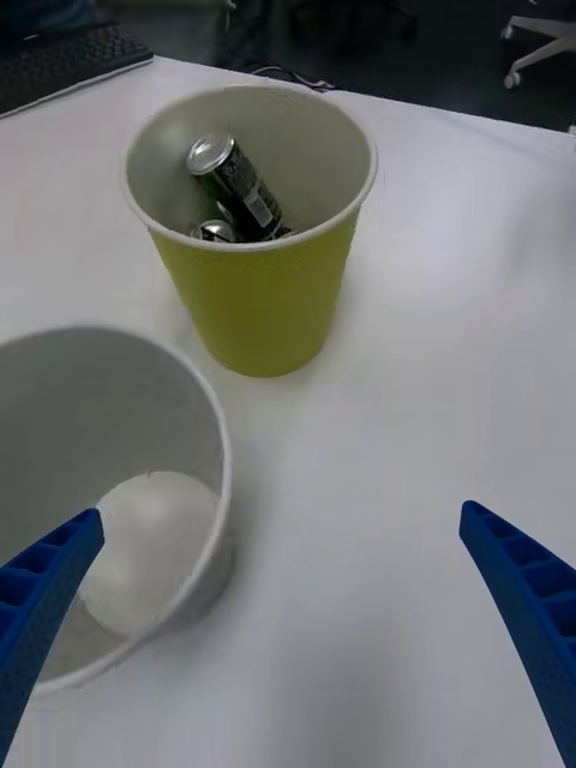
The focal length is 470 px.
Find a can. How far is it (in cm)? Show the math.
Pixel: (221, 166)
Edge pixels: (198, 139), (275, 233)
Size in the image = √((275 − 198)² + (233 − 139)²) = 122 px
Actual size ≈ 11.8 cm
Distance = focal length × actual size / size in the image = 470 × 11.8 / 122 = 45.5 cm
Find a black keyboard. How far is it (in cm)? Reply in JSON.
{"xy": [33, 70], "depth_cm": 87.3}
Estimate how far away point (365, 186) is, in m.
0.36
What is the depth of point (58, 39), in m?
0.93
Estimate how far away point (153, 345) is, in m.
0.30
